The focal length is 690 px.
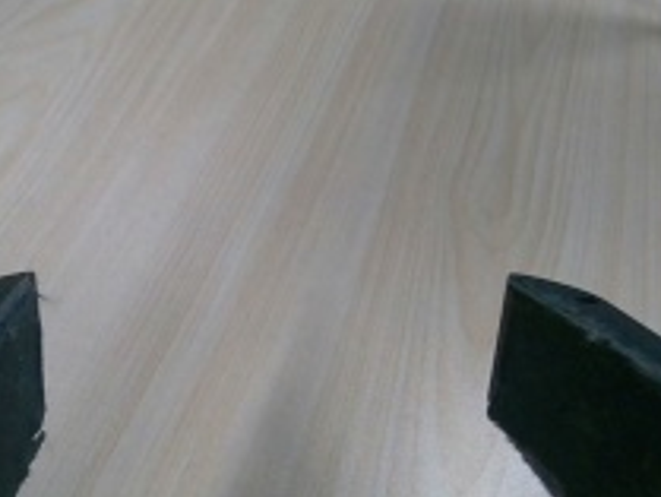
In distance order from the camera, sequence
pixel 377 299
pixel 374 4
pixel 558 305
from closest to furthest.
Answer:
pixel 558 305, pixel 377 299, pixel 374 4

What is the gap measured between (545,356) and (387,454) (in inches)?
3.39

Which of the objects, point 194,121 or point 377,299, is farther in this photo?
point 194,121

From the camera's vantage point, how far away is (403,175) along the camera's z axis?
0.24 meters

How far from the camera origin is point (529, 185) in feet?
0.81

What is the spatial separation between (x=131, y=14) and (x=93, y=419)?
7.02 inches

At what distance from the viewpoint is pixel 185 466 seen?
158mm

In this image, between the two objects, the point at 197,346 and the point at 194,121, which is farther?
the point at 194,121

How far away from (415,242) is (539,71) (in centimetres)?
11.6

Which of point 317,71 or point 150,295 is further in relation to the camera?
point 317,71

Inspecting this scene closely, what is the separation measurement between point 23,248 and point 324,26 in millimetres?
161

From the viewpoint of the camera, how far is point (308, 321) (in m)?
0.19

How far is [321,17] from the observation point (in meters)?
0.29

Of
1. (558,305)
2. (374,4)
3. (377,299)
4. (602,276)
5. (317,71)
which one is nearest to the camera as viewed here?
(558,305)

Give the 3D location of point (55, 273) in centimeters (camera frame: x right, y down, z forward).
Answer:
(-7.8, 0.7, 18.5)

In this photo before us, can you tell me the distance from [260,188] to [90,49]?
0.309 ft

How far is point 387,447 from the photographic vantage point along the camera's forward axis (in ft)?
0.57

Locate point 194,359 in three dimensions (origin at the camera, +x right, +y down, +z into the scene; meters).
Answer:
(-0.036, 0.029, 0.177)

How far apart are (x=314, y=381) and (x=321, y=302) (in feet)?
0.09

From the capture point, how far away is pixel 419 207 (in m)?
0.23

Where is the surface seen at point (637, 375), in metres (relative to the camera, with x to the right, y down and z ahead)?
(0.032, 0.014, 0.080)

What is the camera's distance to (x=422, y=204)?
232 millimetres

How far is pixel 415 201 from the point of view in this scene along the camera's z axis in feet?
0.76
